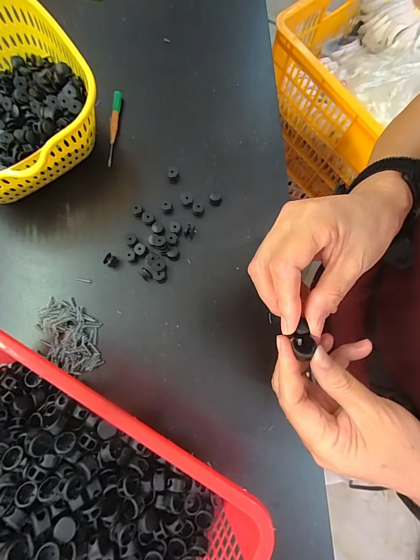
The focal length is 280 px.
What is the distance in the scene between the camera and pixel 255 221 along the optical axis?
12.83 inches

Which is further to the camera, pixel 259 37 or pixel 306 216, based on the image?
pixel 259 37

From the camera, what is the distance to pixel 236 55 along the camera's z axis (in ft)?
1.227

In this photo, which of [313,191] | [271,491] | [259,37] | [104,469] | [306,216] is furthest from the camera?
[313,191]

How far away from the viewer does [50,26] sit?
0.283m

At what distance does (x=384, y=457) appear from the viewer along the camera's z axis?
175mm

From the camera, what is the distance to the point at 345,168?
0.636 meters

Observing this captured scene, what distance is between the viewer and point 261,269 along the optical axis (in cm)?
19.2

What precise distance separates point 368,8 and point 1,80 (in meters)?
0.841

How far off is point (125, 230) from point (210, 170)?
0.405ft

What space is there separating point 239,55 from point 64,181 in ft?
0.939

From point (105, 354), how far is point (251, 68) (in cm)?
40.0

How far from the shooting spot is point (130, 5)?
0.379 metres

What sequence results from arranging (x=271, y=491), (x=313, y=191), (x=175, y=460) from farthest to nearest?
(x=313, y=191)
(x=271, y=491)
(x=175, y=460)

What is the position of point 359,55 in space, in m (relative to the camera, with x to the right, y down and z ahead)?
(0.347, -0.521, 0.648)

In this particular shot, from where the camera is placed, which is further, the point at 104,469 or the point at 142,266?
the point at 142,266

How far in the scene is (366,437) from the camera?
180 mm

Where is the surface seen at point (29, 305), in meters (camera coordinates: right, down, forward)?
(-0.197, 0.028, 0.304)

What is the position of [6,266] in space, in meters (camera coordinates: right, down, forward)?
(-0.228, -0.015, 0.312)

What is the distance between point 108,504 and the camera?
227mm

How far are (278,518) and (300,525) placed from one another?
0.021 m

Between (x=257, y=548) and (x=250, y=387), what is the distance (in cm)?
12.1

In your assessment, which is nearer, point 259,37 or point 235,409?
point 235,409
